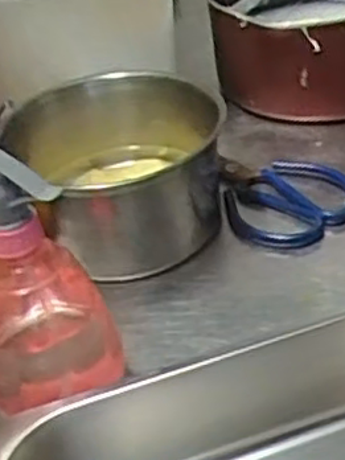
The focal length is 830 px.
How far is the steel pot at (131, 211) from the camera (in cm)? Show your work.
Edge pixels: (0, 142), (217, 142)
True span: about 17.6 cm
Span in the image = 217 - 0 = 217 px
Depth = focal length * true span / span in the image = 830 * 17.6 / 217 = 67.3 cm
